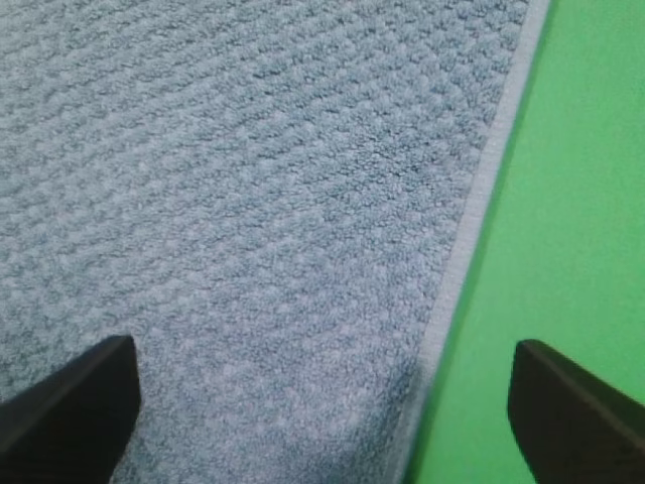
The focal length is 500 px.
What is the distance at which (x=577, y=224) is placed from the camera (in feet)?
0.571

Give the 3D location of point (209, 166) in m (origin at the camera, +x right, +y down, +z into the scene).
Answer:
(-0.041, -0.023, 0.180)

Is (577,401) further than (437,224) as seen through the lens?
No

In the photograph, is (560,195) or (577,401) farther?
(560,195)

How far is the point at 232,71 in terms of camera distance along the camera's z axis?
0.183m

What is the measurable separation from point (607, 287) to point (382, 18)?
0.404 feet

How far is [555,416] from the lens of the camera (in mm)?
99

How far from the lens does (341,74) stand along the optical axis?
0.181 m

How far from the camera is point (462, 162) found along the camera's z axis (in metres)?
0.176

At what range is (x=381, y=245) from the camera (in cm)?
17.5

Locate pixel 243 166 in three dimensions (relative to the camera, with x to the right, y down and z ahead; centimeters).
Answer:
(-2.9, -2.3, 18.0)

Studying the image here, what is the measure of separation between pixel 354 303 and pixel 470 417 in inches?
2.18

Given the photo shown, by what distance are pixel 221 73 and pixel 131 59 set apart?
0.111 ft

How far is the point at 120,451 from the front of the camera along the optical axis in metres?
0.111

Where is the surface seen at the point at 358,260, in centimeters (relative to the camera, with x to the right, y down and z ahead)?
(1.3, 1.1, 17.6)

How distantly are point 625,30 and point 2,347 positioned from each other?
0.250 meters

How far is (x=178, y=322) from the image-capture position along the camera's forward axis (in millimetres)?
177

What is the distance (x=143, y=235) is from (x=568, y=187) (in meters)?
0.152

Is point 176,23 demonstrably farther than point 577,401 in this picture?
Yes

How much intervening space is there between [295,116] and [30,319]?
120 millimetres

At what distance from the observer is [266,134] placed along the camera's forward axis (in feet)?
0.591
